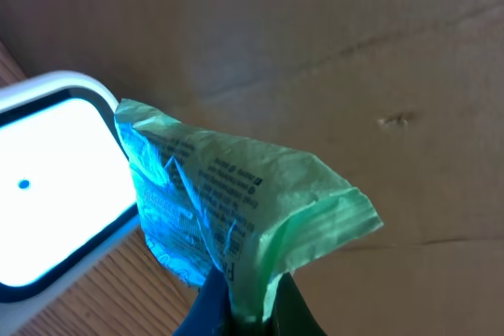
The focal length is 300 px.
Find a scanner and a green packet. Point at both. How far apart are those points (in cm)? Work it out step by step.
Scanner: at (28, 177), depth ~ 12.9 cm
Green packet: at (234, 210), depth ~ 7.6 cm
Difference in the image plane ~ 9.3 cm
Depth difference = 12.9 - 7.6 = 5.3 cm
Distance = sqrt(difference in the image plane**2 + depth difference**2) = sqrt(9.3**2 + 5.3**2) = 10.7 cm
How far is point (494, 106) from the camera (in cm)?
15.7
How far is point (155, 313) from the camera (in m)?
0.264
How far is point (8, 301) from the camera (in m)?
0.118
